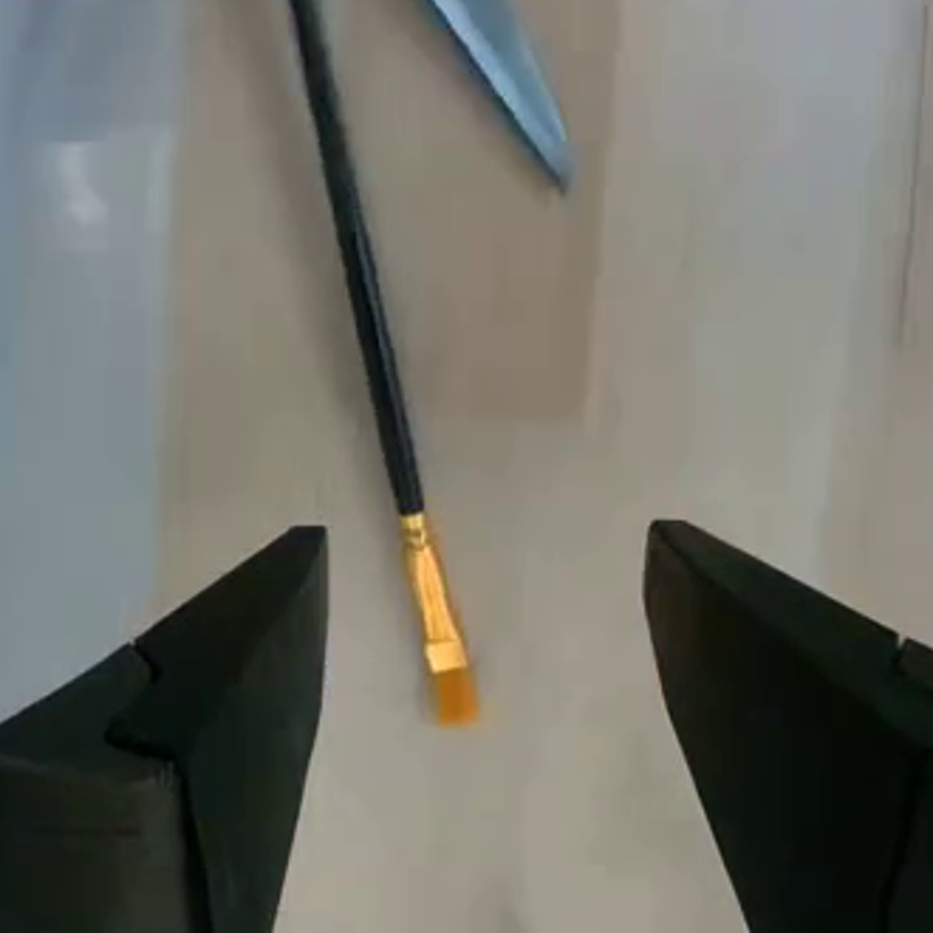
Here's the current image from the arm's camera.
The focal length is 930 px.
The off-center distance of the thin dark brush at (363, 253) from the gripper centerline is 2.0 cm left.
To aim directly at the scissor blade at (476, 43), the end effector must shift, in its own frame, up.
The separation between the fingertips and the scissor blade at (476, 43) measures 9.1 cm.
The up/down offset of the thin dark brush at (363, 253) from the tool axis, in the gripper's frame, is 2.6 cm up.
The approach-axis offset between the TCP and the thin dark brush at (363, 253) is 6.1 cm.
